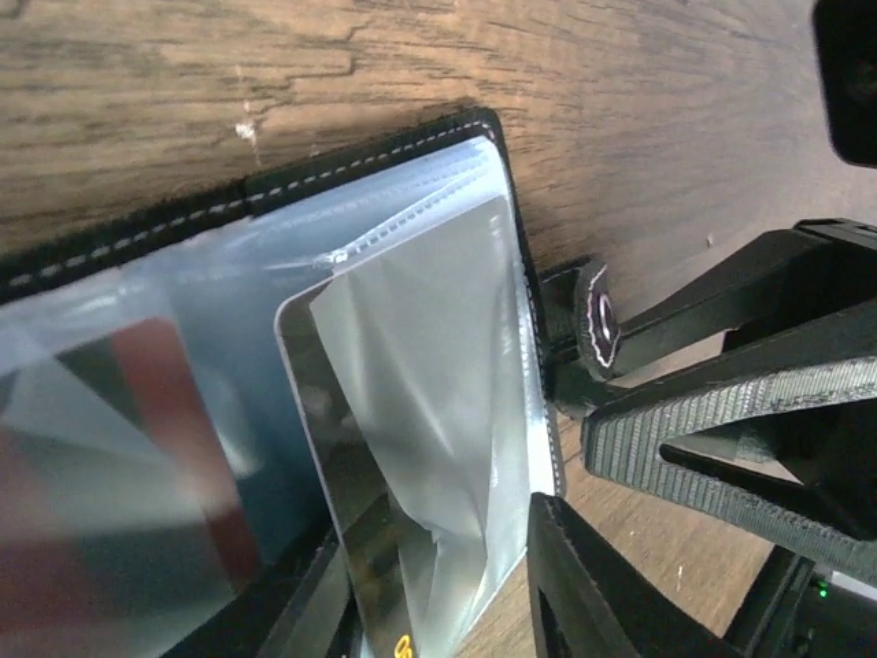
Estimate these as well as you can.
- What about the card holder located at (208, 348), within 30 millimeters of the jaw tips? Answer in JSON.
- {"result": false}
